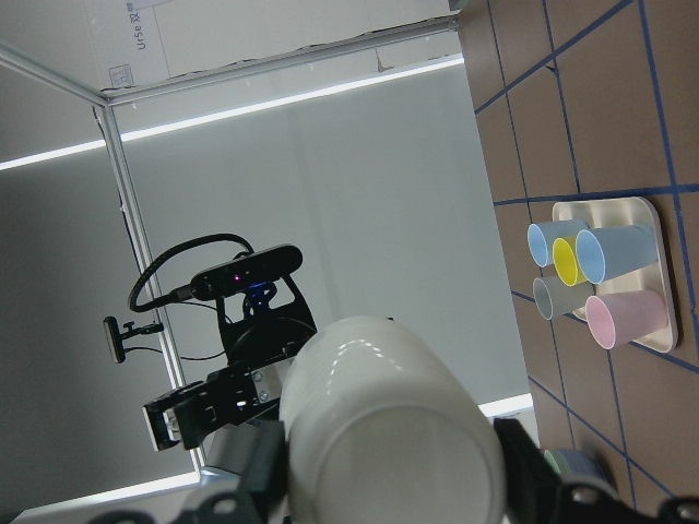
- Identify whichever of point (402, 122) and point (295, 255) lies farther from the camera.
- As for point (402, 122) and point (295, 255), the farther away is point (402, 122).
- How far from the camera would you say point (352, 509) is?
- The z-distance from the camera to point (352, 509) is 13.4 centimetres.
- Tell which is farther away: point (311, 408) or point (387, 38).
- Of point (311, 408) and point (387, 38), the one farther from the camera is point (387, 38).
